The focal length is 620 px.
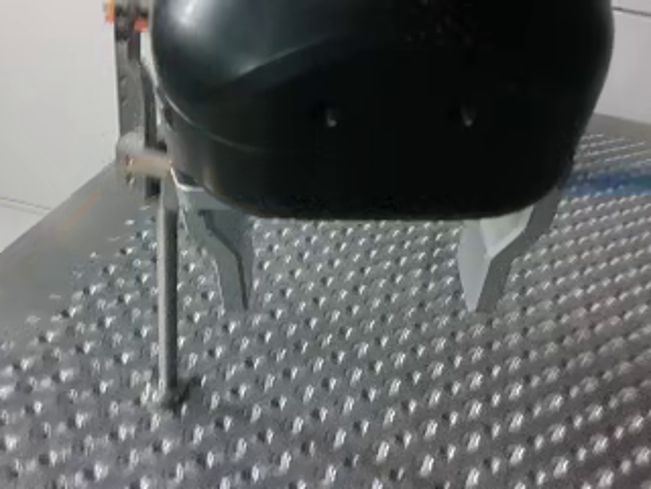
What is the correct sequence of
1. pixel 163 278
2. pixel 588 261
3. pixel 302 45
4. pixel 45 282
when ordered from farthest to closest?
pixel 588 261 → pixel 45 282 → pixel 163 278 → pixel 302 45

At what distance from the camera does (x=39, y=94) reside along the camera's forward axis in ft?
4.624

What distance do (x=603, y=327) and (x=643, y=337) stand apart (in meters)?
0.023

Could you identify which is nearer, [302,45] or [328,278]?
[302,45]

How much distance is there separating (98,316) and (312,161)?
0.268m

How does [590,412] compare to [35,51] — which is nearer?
[590,412]

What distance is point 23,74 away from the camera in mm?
1393

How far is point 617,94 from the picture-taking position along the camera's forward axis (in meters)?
1.027

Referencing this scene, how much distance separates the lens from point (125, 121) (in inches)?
8.36

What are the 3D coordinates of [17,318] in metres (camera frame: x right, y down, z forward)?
(-0.156, 0.038, 0.311)

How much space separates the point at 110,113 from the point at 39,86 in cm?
17.5

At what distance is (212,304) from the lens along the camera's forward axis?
34.0cm

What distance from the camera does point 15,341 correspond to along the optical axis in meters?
0.298

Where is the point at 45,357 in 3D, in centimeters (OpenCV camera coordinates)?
(-13.5, 5.4, 29.4)

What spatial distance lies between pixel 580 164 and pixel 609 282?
18.5cm

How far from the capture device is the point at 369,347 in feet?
1.085

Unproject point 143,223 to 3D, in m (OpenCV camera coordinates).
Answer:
(-0.118, -0.014, 0.399)

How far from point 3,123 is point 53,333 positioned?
1.372m

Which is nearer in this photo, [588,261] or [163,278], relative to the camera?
[163,278]

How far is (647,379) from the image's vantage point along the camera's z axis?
1.111 feet

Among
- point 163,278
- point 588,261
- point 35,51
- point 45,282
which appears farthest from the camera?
point 35,51

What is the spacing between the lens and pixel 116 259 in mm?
363

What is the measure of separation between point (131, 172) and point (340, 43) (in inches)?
6.16
